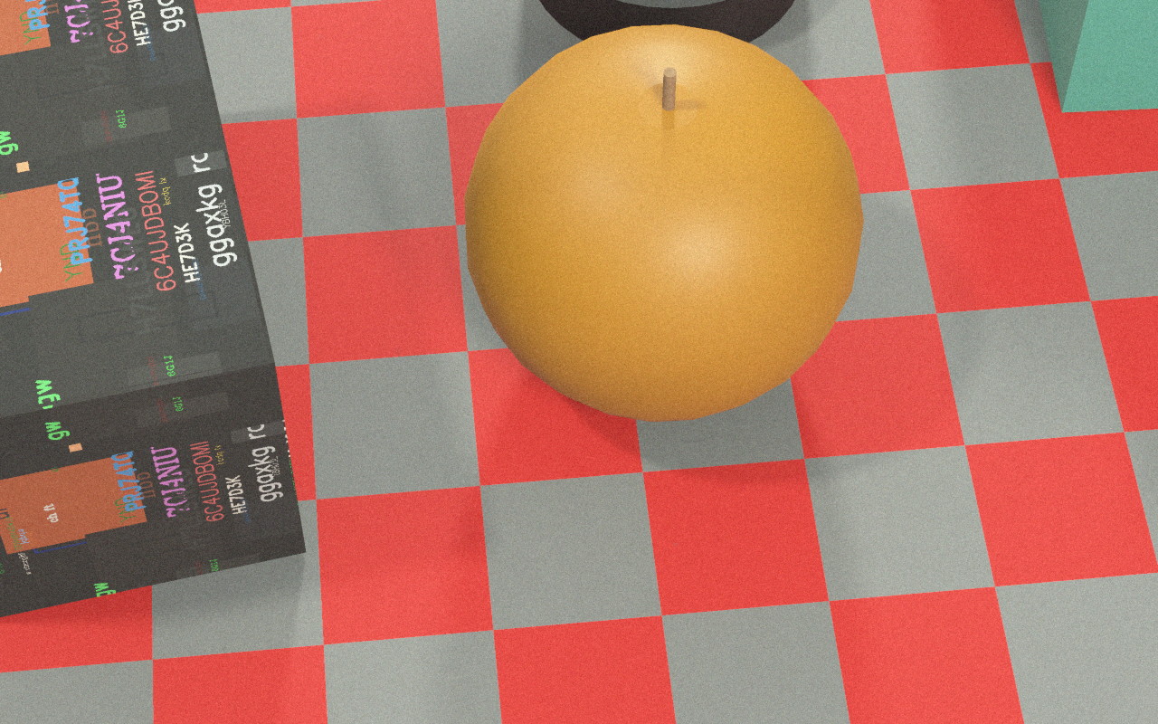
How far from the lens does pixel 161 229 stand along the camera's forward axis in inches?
19.90

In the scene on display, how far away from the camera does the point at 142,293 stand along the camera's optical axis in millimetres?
497

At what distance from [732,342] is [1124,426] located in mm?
100

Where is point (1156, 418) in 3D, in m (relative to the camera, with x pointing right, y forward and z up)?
(0.124, 0.568, -0.012)

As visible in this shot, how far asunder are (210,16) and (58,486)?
0.165 m

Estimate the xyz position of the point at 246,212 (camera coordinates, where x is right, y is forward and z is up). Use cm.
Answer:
(-7.5, 59.8, 3.4)

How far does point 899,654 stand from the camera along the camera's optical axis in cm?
53.5

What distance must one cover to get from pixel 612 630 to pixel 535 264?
0.078 m

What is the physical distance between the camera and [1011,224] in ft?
1.957

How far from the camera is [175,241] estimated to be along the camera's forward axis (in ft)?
1.653

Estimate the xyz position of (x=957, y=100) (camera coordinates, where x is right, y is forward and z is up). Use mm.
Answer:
(88, 617, 61)

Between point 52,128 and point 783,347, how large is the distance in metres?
0.151

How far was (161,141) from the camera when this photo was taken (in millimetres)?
518

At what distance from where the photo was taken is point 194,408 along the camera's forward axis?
49.5 cm

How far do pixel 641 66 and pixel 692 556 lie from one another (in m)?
0.102

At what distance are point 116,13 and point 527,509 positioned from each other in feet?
0.435

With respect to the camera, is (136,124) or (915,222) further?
(915,222)

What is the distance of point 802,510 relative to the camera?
0.554 metres

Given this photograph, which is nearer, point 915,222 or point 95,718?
point 95,718

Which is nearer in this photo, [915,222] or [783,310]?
[783,310]

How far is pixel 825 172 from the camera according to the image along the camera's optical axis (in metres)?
0.525
